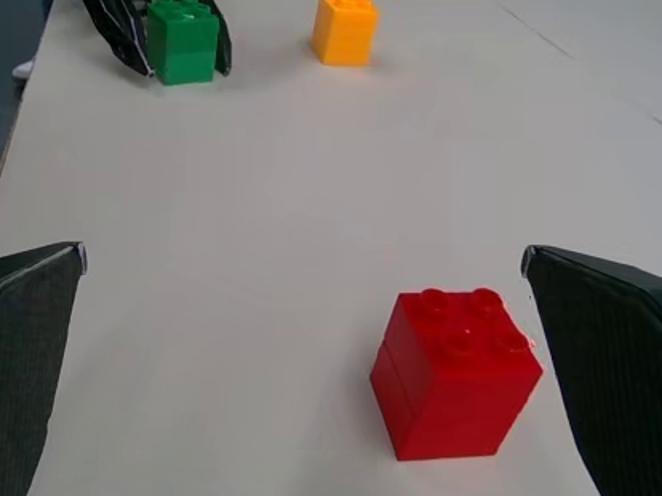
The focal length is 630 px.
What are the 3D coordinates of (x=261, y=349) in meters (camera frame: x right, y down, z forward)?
(-0.023, 0.033, 0.206)

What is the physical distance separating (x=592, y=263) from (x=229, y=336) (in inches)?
5.47

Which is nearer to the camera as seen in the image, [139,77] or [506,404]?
[506,404]

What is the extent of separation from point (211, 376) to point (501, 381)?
8.4 centimetres

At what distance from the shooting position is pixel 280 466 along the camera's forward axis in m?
0.175

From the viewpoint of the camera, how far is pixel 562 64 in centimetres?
48.1

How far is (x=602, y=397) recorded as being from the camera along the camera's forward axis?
8.4 centimetres

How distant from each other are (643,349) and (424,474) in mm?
119

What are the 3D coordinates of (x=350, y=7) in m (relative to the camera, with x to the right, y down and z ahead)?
(0.012, -0.146, 0.381)

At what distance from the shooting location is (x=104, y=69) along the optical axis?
13.41 inches

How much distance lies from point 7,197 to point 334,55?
229 mm

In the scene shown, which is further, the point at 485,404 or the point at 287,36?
the point at 287,36

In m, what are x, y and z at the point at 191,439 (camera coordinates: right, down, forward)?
(-0.039, 0.053, 0.176)

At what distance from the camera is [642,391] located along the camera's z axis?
0.076 m

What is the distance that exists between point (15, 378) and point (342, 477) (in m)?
0.122

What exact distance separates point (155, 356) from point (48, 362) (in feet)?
0.376

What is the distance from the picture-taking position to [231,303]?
21.9 cm

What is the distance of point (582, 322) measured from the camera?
8.9 cm

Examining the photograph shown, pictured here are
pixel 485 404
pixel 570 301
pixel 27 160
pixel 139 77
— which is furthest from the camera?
pixel 139 77

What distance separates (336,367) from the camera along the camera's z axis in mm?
206

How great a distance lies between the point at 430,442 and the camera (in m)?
0.179

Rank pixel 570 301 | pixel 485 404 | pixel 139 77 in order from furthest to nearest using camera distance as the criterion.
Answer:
pixel 139 77
pixel 485 404
pixel 570 301

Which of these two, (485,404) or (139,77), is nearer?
(485,404)
